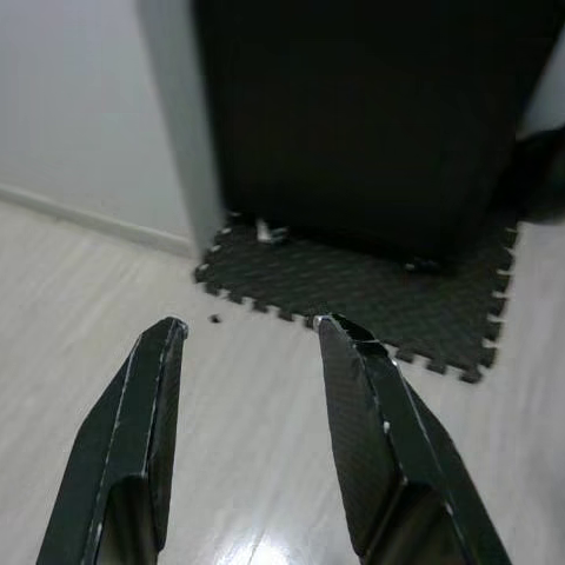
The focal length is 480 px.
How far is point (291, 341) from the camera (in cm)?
88.8
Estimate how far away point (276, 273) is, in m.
0.966
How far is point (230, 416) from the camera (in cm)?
82.5
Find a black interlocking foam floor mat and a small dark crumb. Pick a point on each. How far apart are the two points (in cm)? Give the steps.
Black interlocking foam floor mat: pixel (367, 288), depth ≈ 92.3 cm
Small dark crumb: pixel (214, 319), depth ≈ 93.8 cm
Gap in the image plane ≈ 30.1 cm
Depth gap = 93.8 − 92.3 = 1.5 cm
Total distance = √(gap in the image plane² + depth gap²) = √(30.1² + 1.5²) = 30.1 cm
